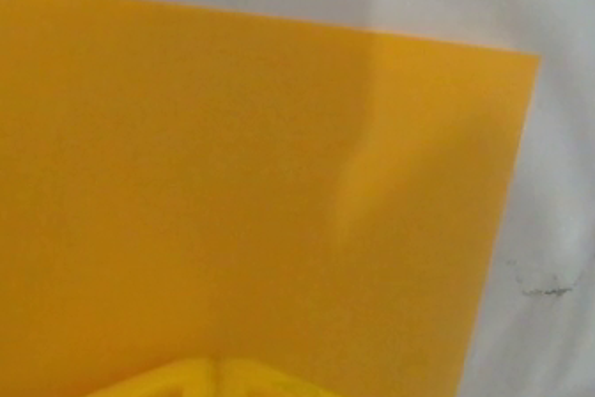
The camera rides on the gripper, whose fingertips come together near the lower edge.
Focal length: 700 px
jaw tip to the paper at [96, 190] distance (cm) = 3.7
